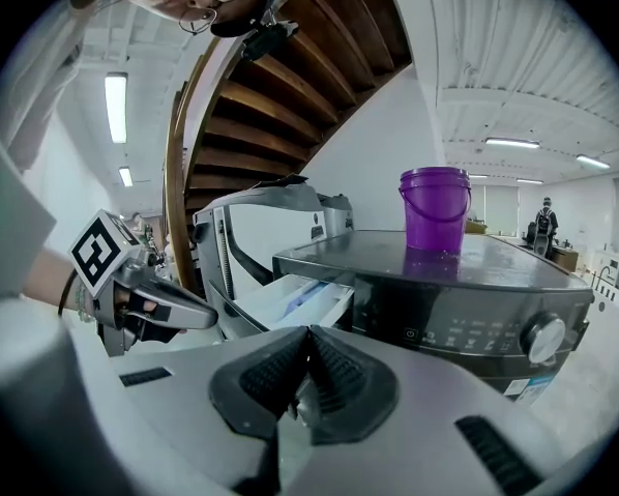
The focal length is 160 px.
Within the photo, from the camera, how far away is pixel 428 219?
27.5 cm

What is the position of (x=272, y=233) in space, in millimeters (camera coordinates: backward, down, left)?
(-585, -55, 140)

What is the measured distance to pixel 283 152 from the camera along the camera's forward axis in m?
1.464

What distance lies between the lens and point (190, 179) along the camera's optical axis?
3.608ft

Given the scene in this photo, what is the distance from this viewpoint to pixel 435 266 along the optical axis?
0.192 metres

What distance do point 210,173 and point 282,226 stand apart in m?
1.280

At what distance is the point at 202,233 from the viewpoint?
27.91 inches

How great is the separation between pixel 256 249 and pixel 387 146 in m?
1.549

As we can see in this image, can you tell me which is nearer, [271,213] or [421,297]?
[421,297]

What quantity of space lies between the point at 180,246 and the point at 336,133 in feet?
6.360

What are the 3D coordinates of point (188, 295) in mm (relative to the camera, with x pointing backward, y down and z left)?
(-174, 63, 161)

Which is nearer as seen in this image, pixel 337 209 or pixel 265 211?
pixel 265 211

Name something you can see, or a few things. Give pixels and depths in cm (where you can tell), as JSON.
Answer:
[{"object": "drawer", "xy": [297, 292]}, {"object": "purple bucket", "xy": [434, 208], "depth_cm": 26.1}]

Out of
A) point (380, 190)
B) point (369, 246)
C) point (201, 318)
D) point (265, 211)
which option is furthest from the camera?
point (380, 190)

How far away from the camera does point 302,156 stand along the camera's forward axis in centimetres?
168.6

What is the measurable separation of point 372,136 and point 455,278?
170.9 cm

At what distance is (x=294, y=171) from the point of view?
1874 millimetres

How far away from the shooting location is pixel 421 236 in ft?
0.979
